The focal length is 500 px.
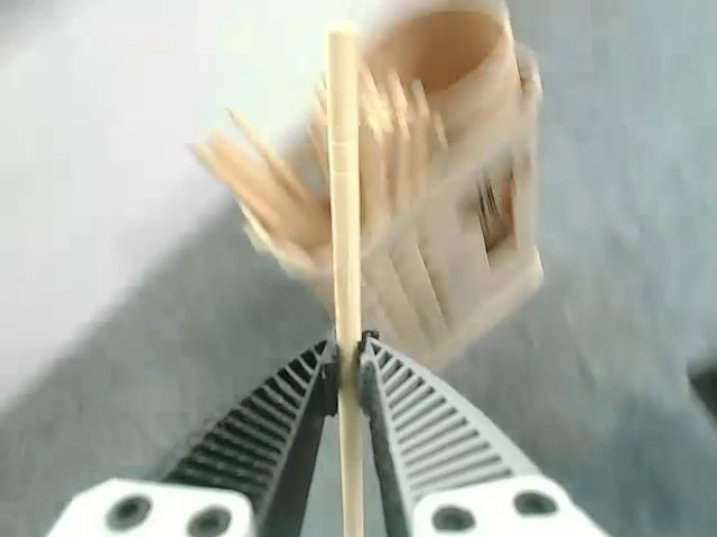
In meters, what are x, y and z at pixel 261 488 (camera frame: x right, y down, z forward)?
(-0.016, 0.035, 0.081)

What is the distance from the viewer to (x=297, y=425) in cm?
9.6

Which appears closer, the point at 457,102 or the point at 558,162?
the point at 457,102

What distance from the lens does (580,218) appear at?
0.365 m

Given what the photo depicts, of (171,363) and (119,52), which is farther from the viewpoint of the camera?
(171,363)

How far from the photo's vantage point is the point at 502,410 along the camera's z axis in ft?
1.034

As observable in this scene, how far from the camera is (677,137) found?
1.221 feet

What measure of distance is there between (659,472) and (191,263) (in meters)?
0.393

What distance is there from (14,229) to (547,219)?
1.314ft

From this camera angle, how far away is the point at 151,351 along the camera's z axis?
17.04 inches

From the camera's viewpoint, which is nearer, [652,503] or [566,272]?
[652,503]

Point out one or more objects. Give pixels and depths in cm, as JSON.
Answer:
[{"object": "basket", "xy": [476, 263], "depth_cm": 29.4}]

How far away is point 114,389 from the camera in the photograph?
0.424 m

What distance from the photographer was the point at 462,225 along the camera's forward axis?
0.860 feet

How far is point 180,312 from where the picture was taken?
44.5cm

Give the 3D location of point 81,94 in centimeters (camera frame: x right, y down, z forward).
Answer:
(-20.1, -12.5, 36.7)

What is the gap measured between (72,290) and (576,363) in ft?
1.330

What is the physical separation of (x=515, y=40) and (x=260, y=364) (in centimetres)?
37.4
